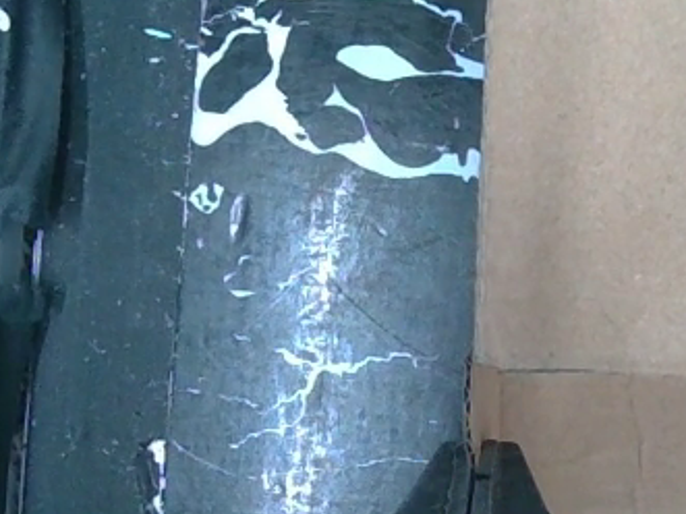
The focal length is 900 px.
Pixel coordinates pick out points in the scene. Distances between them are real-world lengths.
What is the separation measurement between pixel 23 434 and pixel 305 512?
0.217 ft

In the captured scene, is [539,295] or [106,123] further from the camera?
[106,123]

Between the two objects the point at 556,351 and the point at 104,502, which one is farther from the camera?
the point at 104,502

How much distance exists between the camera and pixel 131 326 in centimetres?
20.8

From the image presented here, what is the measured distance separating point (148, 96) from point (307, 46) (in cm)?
4.0

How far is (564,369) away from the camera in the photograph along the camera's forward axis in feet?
0.55

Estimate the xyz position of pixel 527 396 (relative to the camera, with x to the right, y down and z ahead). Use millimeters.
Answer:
(36, 27, 170)

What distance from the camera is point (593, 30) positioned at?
0.555ft

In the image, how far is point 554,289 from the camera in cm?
16.9

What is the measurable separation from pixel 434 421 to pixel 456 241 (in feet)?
0.12

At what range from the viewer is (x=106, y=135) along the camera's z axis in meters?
0.21

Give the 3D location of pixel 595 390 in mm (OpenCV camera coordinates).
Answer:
(49, 26, 167)

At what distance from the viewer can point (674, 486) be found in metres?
0.16

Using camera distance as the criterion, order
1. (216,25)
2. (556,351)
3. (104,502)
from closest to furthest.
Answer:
(556,351), (216,25), (104,502)

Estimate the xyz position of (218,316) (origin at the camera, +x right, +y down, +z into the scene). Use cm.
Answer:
(-2.4, 1.2, 18.8)

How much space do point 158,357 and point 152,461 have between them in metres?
0.02

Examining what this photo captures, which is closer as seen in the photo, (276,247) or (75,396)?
(276,247)

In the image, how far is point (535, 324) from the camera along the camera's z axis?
170 millimetres

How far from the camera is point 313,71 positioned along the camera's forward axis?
185mm

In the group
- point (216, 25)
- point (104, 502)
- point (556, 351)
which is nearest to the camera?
point (556, 351)

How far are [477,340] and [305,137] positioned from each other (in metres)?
0.05

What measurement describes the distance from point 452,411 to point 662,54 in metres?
0.08

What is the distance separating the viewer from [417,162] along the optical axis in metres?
0.18
